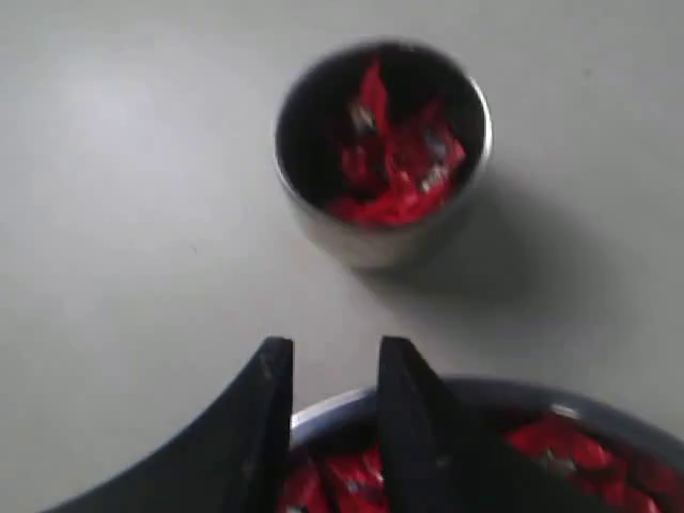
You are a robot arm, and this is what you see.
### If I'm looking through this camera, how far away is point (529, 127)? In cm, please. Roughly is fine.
I'd say 22 centimetres.

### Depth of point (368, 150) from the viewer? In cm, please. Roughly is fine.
Point (368, 150) sits about 18 centimetres away.

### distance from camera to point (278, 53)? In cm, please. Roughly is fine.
Maybe 25 centimetres.

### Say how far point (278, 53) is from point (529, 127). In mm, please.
Roughly 118 millimetres.

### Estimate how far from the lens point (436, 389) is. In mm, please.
Somewhere near 92 millimetres.

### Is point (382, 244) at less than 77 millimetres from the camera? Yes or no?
no

